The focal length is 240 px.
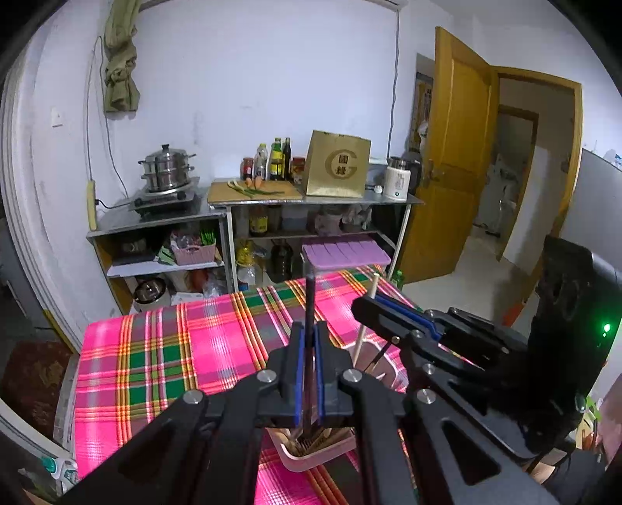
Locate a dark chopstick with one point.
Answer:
(310, 310)

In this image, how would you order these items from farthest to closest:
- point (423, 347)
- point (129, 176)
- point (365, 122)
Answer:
1. point (365, 122)
2. point (129, 176)
3. point (423, 347)

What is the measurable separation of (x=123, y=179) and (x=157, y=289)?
73.2cm

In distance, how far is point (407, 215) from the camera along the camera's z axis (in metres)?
1.332

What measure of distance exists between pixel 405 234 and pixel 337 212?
0.484 meters

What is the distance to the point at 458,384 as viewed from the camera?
0.277 feet

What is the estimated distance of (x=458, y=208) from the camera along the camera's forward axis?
157.0cm

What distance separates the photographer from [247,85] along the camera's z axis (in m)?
1.053

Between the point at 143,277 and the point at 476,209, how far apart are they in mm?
2596

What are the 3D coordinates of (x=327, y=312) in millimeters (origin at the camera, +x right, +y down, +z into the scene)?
(44, 100, 511)

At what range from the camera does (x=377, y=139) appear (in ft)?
4.805

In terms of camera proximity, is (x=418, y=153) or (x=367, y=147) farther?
(x=418, y=153)

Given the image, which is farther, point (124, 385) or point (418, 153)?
point (418, 153)

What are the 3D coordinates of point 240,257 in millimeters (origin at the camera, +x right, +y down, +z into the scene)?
(-407, -55, 1405)

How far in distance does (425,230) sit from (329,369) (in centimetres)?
168.8

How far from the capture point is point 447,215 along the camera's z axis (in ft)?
5.091

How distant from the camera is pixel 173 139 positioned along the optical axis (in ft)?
3.577

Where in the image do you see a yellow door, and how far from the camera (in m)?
(458,155), 1.287 m

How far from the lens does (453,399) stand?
73 millimetres
